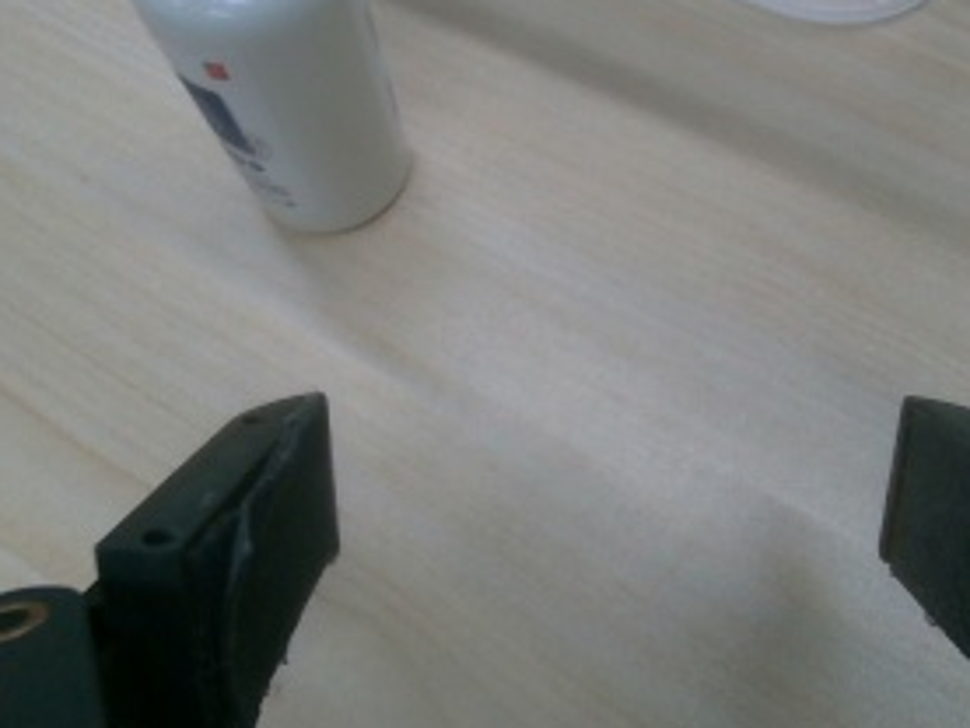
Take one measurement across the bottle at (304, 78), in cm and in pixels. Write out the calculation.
Real size ~ 2.9 cm
Endpoints: (201, 107), (383, 57)
Apparent size = sqrt((383 - 201)**2 + (107 - 57)**2) = 189 px
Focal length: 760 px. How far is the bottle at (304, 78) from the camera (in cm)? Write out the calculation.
Depth = focal length * real size / apparent size = 760 * 2.9 / 189 = 11.7 cm
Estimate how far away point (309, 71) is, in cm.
10.8
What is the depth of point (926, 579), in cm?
8.8
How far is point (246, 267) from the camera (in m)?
0.14
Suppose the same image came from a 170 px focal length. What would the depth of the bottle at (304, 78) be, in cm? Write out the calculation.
Depth = focal length * real size / apparent size = 170 * 2.9 / 189 = 2.6 cm
